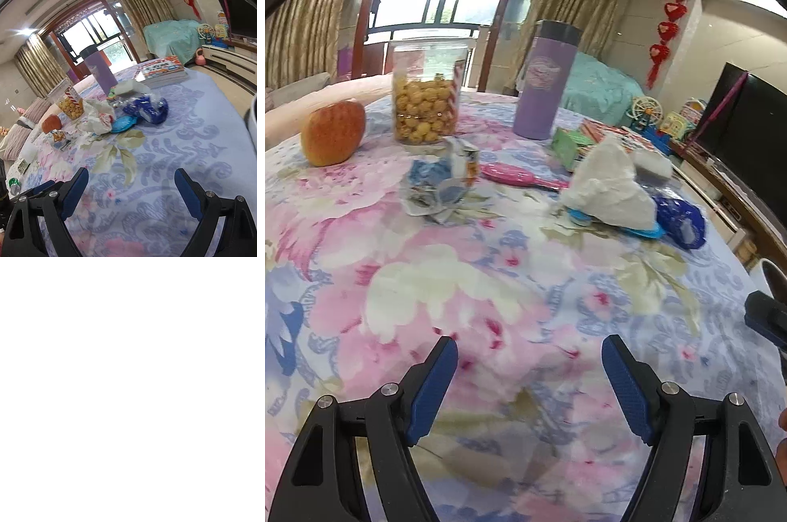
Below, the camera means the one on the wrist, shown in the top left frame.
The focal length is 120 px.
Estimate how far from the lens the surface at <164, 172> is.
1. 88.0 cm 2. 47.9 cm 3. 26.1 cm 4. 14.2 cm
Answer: 4. 14.2 cm
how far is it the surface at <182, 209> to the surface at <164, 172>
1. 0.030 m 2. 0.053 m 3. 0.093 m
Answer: 2. 0.053 m
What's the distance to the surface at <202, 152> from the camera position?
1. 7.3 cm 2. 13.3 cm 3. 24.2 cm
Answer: 2. 13.3 cm
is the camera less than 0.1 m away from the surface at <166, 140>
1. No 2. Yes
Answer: 1. No
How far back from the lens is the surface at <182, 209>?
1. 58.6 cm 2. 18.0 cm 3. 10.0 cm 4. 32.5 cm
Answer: 3. 10.0 cm
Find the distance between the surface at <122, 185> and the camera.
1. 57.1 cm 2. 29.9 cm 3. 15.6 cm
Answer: 3. 15.6 cm
